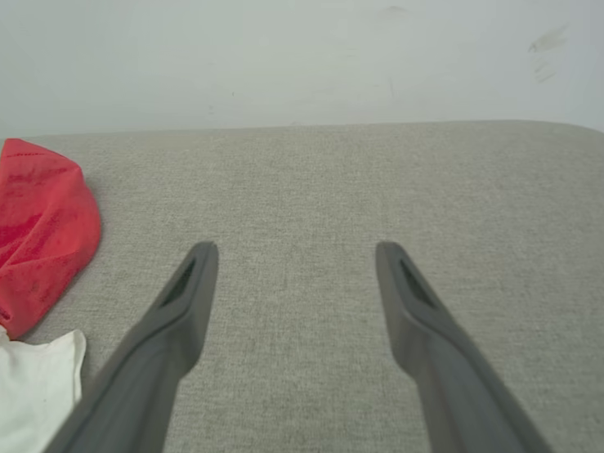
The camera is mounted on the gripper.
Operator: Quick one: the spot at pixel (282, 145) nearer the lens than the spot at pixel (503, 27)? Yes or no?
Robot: yes
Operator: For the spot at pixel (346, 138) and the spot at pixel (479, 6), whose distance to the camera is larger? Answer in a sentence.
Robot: Depth comparison of the spot at pixel (346, 138) and the spot at pixel (479, 6): the farther is the spot at pixel (479, 6).
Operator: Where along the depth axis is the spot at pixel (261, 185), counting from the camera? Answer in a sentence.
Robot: The range from the camera to the spot at pixel (261, 185) is 32.9 centimeters.
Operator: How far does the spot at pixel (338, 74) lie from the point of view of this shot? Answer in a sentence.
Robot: Seen from the camera, the spot at pixel (338, 74) lies at a depth of 57.6 centimeters.
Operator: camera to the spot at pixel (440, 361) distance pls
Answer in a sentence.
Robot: The spot at pixel (440, 361) has a depth from the camera of 7.6 centimeters.
